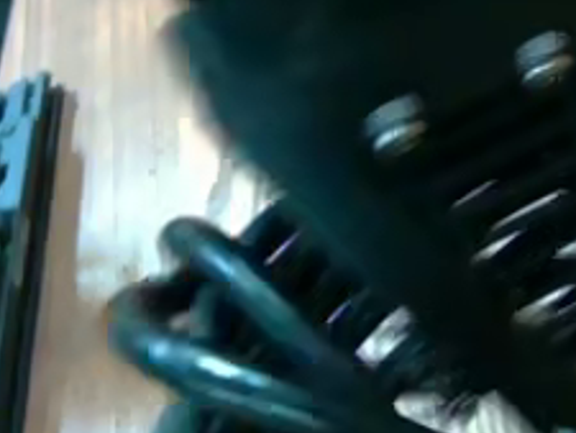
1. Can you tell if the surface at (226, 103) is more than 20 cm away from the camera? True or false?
false
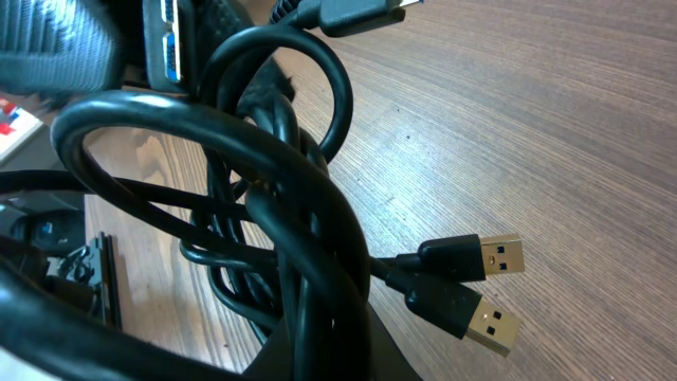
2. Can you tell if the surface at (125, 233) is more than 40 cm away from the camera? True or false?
true
